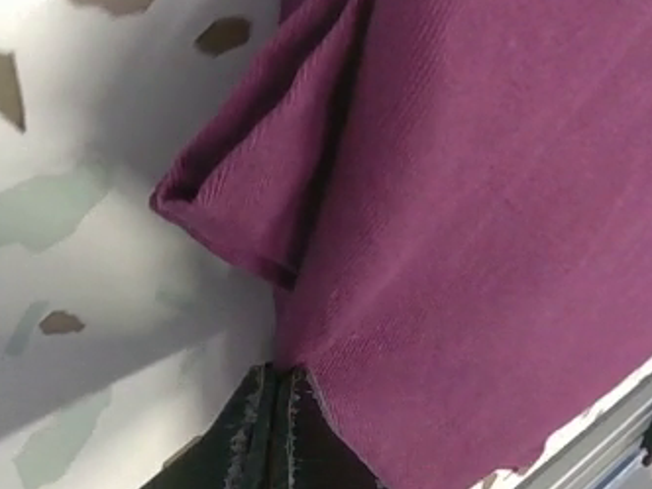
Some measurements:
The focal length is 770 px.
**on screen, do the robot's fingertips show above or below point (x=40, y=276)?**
below

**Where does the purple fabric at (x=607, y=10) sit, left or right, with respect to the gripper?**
right

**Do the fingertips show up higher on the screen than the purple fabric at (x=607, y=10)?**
no

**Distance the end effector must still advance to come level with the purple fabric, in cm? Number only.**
5

